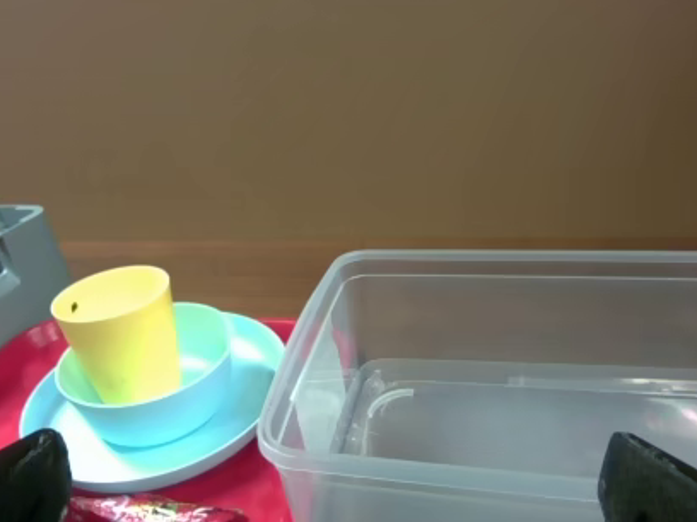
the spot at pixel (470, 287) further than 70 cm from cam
no
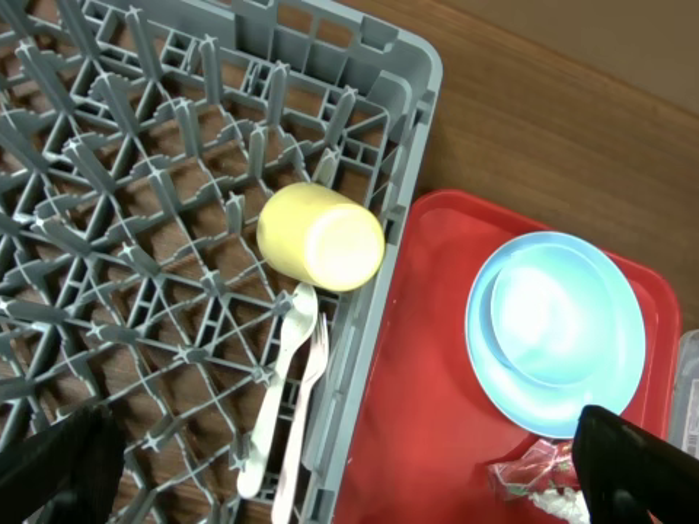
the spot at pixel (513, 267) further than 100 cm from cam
no
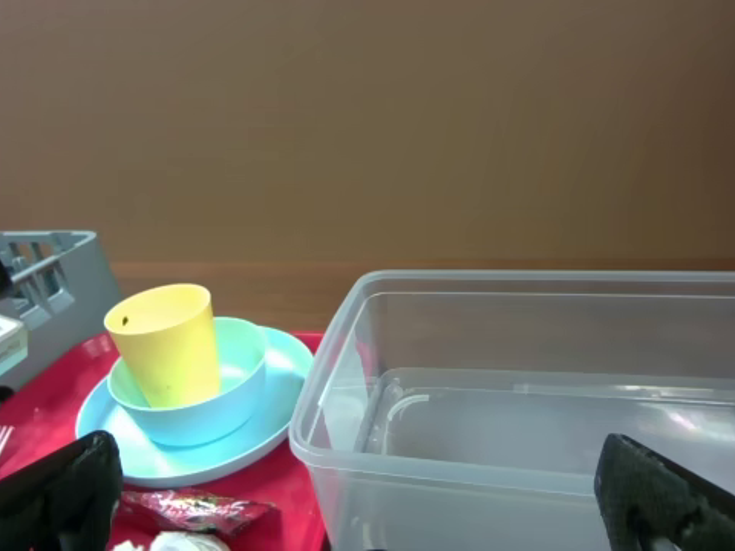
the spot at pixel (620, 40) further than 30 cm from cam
yes
